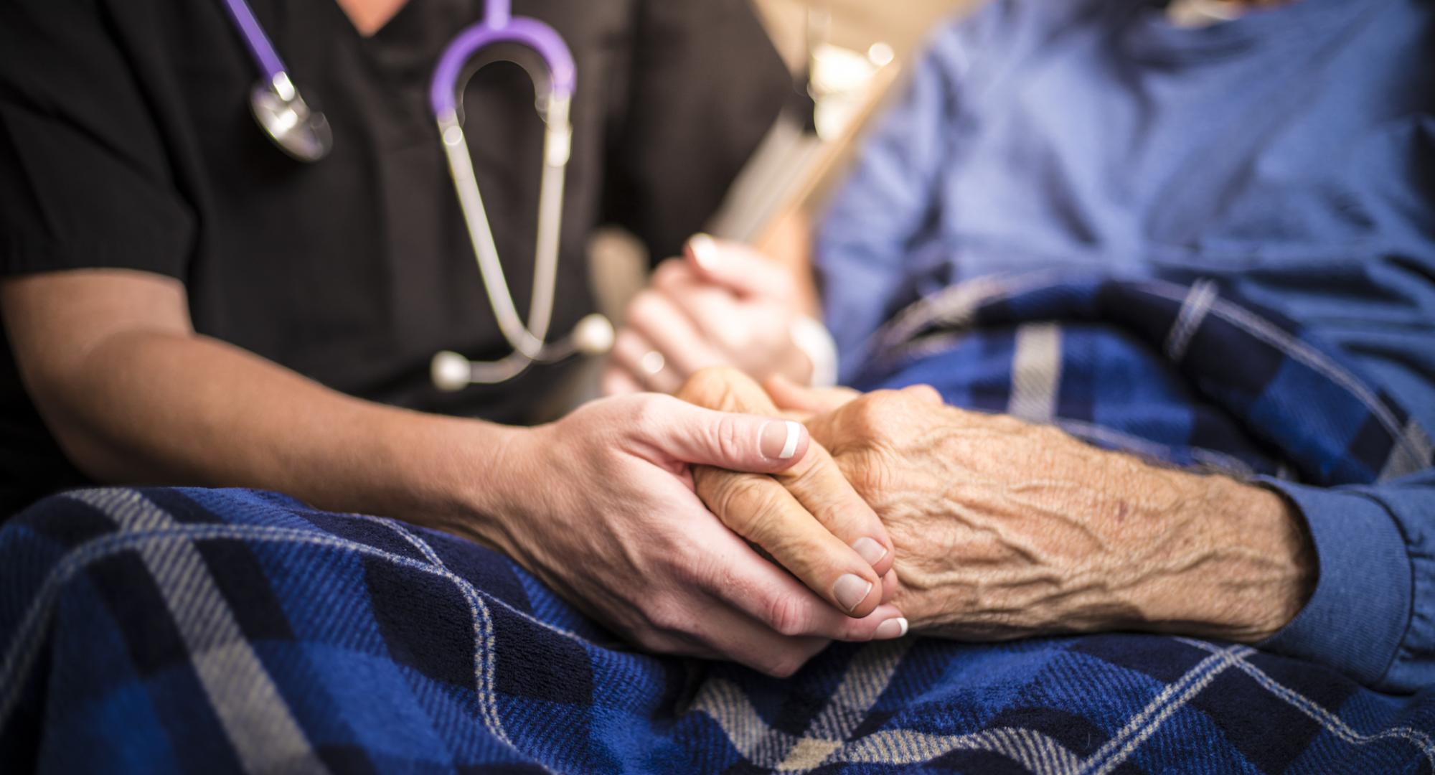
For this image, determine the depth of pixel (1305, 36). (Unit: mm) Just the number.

566

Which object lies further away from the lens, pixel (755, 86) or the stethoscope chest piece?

pixel (755, 86)

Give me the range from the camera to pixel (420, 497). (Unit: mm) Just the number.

378

